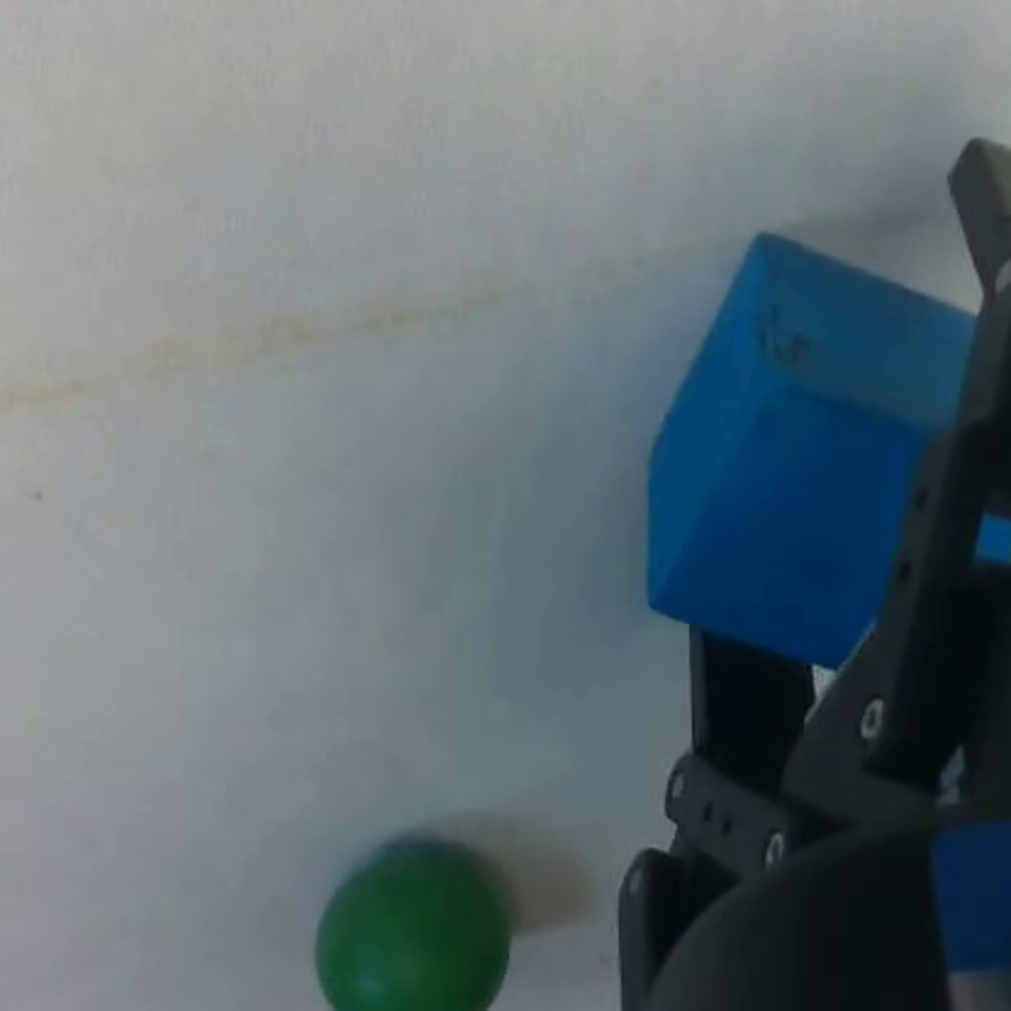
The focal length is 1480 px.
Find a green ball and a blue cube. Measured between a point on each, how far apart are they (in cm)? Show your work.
Green ball: pixel (412, 926), depth ~ 31.9 cm
Blue cube: pixel (824, 376), depth ~ 21.7 cm
Gap in the image plane ~ 13.0 cm
Depth gap = 31.9 - 21.7 = 10.2 cm
Total distance = sqrt(gap in the image plane**2 + depth gap**2) = sqrt(13.0**2 + 10.2**2) = 16.5 cm
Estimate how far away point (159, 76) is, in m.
0.23
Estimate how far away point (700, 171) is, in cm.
24.4
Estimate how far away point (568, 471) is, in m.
0.28
